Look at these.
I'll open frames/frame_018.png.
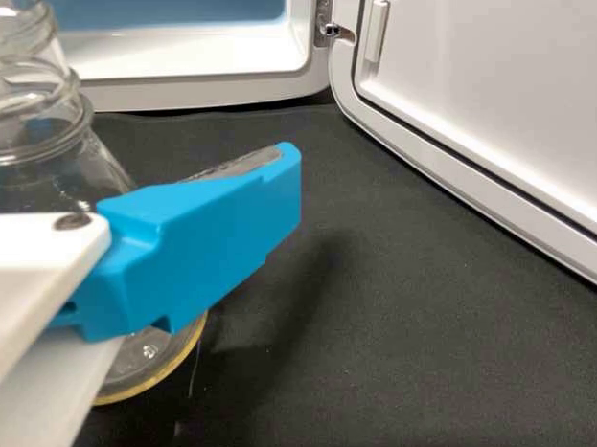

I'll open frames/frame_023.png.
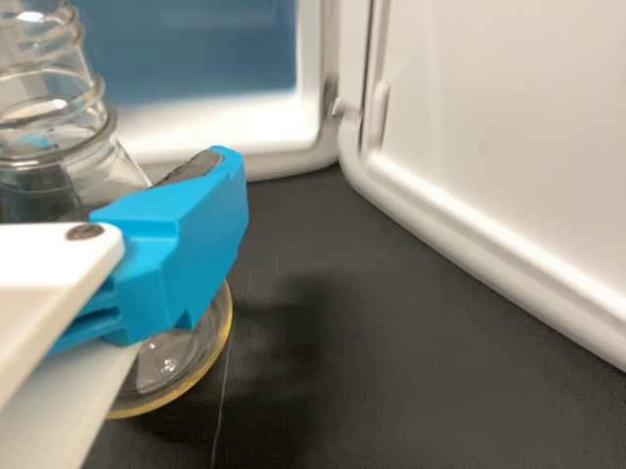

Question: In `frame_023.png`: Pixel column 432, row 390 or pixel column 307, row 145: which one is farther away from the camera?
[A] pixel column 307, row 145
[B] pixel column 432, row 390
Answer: A

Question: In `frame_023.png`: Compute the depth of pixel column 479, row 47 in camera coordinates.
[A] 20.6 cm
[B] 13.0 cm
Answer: A

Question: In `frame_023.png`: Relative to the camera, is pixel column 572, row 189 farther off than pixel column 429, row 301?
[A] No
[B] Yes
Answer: A

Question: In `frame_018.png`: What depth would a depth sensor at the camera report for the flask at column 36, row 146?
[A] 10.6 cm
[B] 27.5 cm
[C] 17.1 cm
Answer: A

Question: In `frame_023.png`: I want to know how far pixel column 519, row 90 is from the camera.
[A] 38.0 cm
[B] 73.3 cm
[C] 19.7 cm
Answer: C

